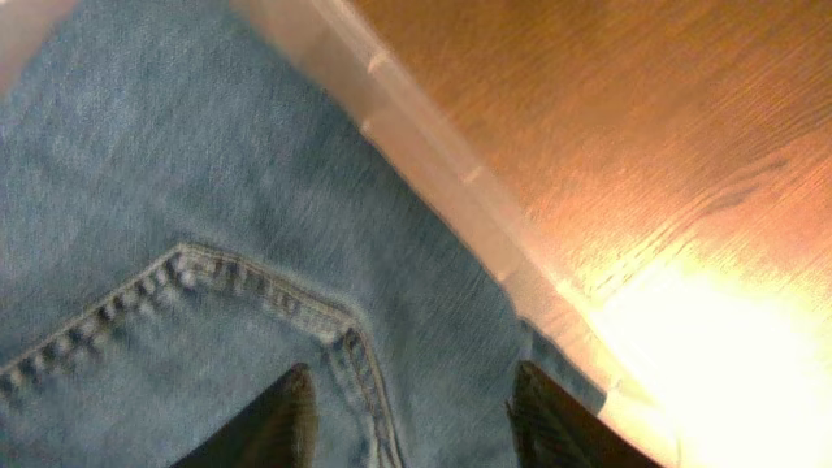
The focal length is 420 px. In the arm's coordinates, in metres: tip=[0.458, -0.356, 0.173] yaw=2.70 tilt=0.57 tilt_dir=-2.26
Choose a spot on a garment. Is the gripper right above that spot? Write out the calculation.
Garment: pixel (226, 251)
Spot straight below the gripper: (372, 314)
Gap right in the picture: about -0.088 m
Gap up in the picture: about 0.037 m
Picture right, in the arm's axes = (cos(yaw), sin(yaw)) = (cos(2.70), sin(2.70)) = (-0.904, 0.427)
Picture up, in the arm's axes = (-sin(yaw), cos(yaw)) = (-0.427, -0.904)
Move = gap right * picture right + gap up * picture up = -0.088 * (-0.904, 0.427) + 0.037 * (-0.427, -0.904) = (0.064, -0.071) m
New position = tip + move = (0.458, -0.356) + (0.064, -0.071) = (0.522, -0.427) m
Distance to move = sqrt(0.064^2 + (-0.071)^2) = 0.096 m
Lined up (within 0.02 m)? 0.096 >= 0.02, so no
